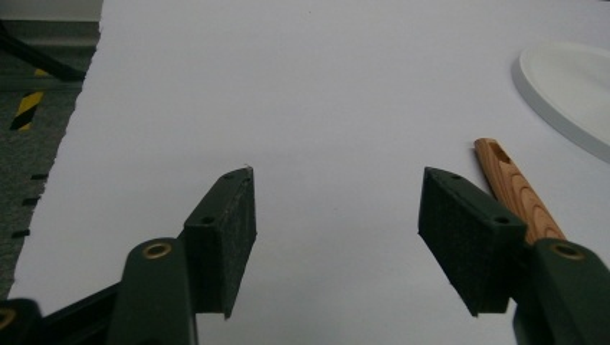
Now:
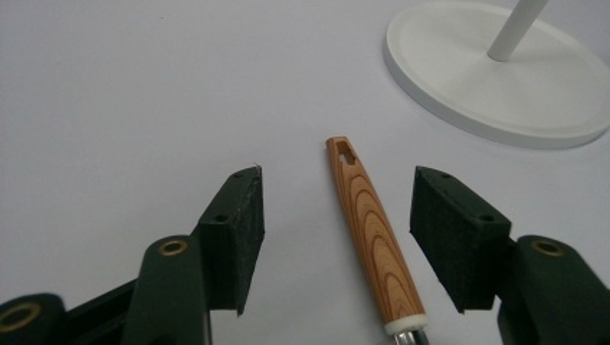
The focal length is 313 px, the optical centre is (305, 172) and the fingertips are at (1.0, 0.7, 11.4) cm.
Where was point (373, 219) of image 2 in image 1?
[540, 212]
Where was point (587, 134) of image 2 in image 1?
out of view
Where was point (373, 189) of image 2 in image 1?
[531, 188]
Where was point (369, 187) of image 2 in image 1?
[528, 185]
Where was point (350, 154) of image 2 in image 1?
[503, 154]
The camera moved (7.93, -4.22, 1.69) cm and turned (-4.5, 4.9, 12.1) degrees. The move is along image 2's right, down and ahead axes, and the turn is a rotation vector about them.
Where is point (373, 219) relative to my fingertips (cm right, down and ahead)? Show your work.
In image 1: (540, 212)
Lens distortion: small
Without the rotation = (540, 212) rotated by (4.5, -4.9, -12.1) degrees = (501, 141)
Shift in x = 501 − 373 = 128 px
Pixels from centre = 501 − 305 = 196 px
Depth = (focal length × move right − pixels from centre × move ahead) ÷ shift = (313 × 7.93 − 196 × 1.69) ÷ 128 = (2482.09 − 331.24) ÷ 128 = 2150.85 ÷ 128 = 16.8 cm
Right of the camera = (x − centre x) × depth ÷ focal length = (373 − 305) × 16.8 ÷ 313 = 3.6 cm
Down from the camera = (y − centre y) × depth ÷ focal length = (219 − 172) × 16.8 ÷ 313 = 2.5 cm
Offset = (right, down, depth) − fingertips = (3.6, 2.5, 16.8) − (1.0, 0.7, 11.4) = (2.6, 1.8, 5.4) cm
Would closing now pinch that exact spot? no
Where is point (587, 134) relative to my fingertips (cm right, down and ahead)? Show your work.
In image 1: out of view, so can't triangulate
Depth ≈ 23.4 cm
Right of the camera ≈ 21.3 cm
Down from the camera ≈ -2.9 cm
Offset = (right, down, depth) − fingertips = (21.3, -2.9, 23.4) − (1.0, 0.7, 11.4) = (20.3, -3.6, 12.0) cm
Would closing now pinch that exact spot? no
